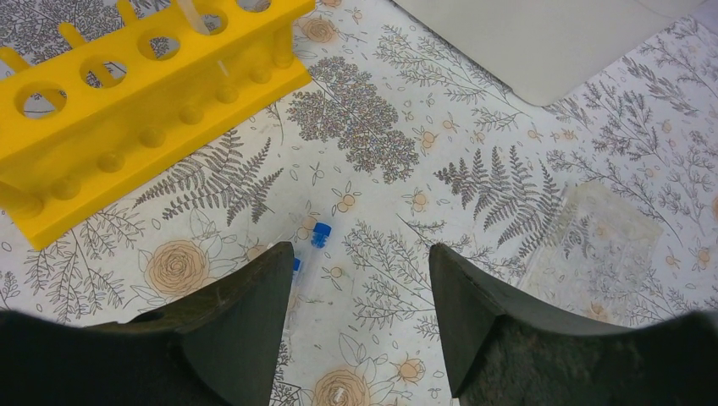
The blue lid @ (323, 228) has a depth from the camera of 27.4cm.
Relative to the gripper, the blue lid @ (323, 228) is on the left.
